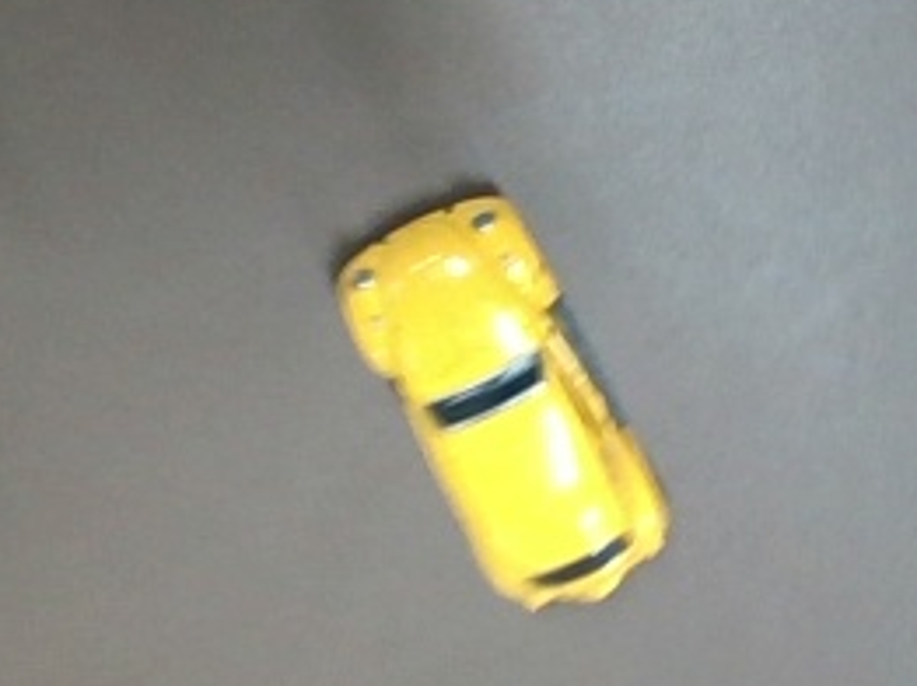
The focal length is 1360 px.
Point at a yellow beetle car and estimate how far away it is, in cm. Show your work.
Location: (456, 313)
Opposite edges: (406, 223), (611, 589)
Apparent span = √((611 - 406)² + (589 - 223)²) = 420 px
Actual span ≈ 9.9 cm
Distance from the camera = focal length · actual span / apparent span = 1360 · 9.9 / 420 = 32.1 cm
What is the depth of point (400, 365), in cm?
30.1
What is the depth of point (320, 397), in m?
0.320
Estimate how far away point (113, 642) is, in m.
0.332
